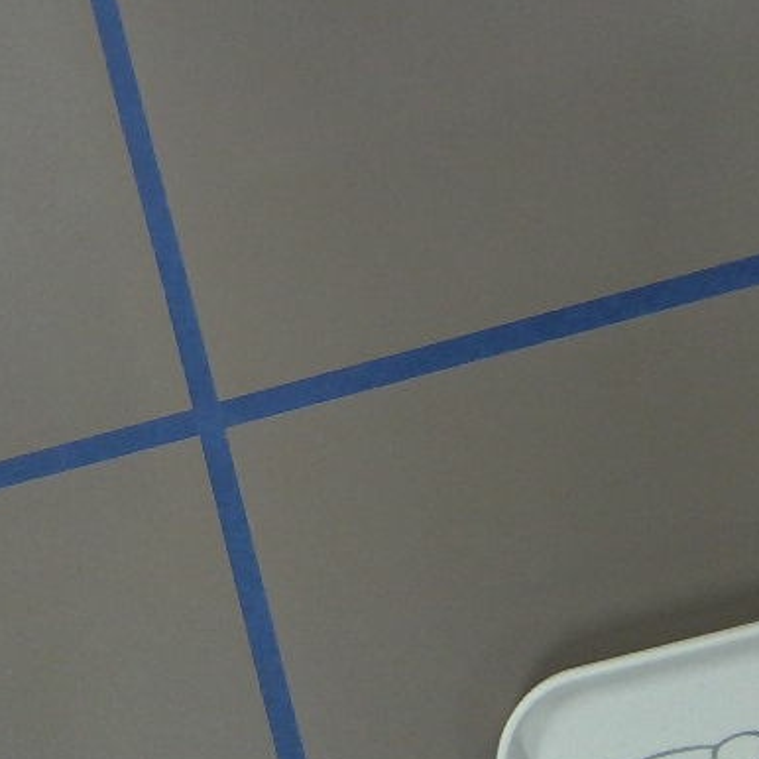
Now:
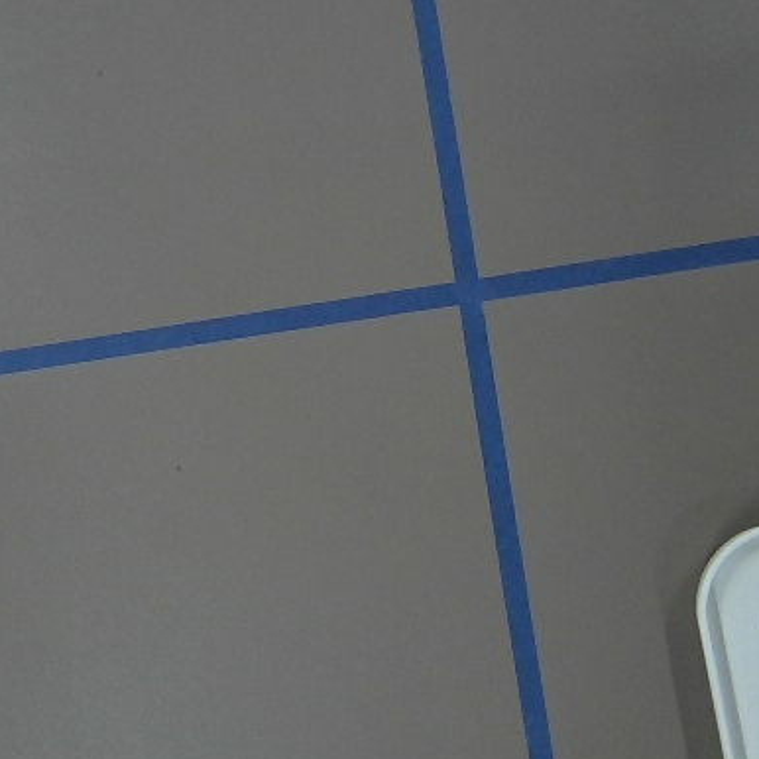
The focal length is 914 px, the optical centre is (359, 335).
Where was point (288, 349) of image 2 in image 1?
[19, 504]
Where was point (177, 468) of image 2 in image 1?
out of view
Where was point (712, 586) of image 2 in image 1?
[516, 748]
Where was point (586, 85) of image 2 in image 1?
[317, 167]
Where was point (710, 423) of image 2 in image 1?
[499, 547]
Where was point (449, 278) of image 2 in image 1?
[185, 405]
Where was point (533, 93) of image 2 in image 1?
[259, 183]
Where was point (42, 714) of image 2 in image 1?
out of view
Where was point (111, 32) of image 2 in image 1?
out of view
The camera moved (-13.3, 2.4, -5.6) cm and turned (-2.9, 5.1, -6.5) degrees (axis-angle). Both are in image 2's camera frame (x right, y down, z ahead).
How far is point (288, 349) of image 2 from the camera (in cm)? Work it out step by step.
Same point in image 1: (19, 504)
Lens distortion: small
Without the rotation = (19, 504) rotated by (2.9, -5.1, 6.5) degrees = (-89, 417)
Disparity in x = -89 − 288 = -377 px
Pixels from centre = -89 − 359 = -448 px
Depth = (focal length × move right − pixels from centre × move ahead) ÷ disparity = (914 × (-13.3) − (-448) × (-5.6)) ÷ (-377) = (-12156.2 − 2508.8) ÷ (-377) = -14665 ÷ (-377) = 38.9 cm
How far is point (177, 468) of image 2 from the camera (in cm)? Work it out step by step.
Same point in image 1: out of view, so can't triangulate
Estimated depth ≈ 39.0 cm
